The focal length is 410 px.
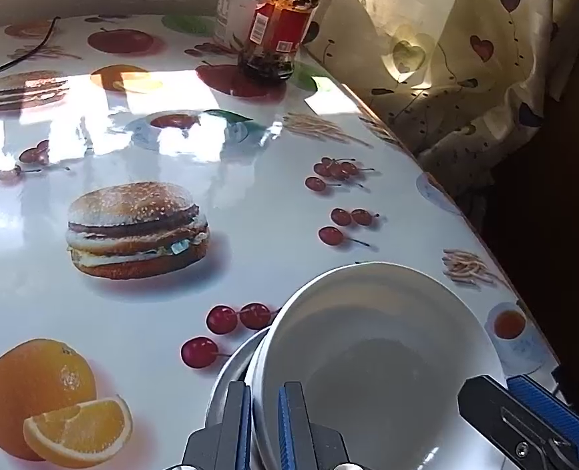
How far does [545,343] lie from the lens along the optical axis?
31.8cm

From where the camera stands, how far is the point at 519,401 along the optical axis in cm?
12.5

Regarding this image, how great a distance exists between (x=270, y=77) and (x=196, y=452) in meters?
0.428

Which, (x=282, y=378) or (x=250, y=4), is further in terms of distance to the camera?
(x=250, y=4)

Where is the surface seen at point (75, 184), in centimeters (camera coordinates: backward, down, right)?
(-26.1, -4.0, -15.0)

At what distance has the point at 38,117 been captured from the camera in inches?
11.72

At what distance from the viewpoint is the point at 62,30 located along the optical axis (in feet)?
1.399

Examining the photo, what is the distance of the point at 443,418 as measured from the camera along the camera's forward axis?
154 mm

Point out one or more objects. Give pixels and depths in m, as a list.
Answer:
- white ceramic bowl [374,364]: 0.159 m
- glossy fruit-and-burger print cloth [10,217]: 0.225 m
- white tub [235,10]: 0.443 m

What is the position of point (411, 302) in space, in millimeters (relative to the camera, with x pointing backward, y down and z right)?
(-166, 27, 52)

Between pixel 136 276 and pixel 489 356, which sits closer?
pixel 489 356

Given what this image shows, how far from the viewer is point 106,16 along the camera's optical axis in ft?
1.583

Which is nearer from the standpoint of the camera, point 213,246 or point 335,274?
point 335,274

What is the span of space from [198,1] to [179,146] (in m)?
0.388

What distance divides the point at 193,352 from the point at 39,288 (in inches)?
3.85

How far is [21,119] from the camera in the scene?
11.41 inches

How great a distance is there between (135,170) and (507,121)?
1.866 feet

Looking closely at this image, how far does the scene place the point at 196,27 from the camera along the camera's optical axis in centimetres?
52.2
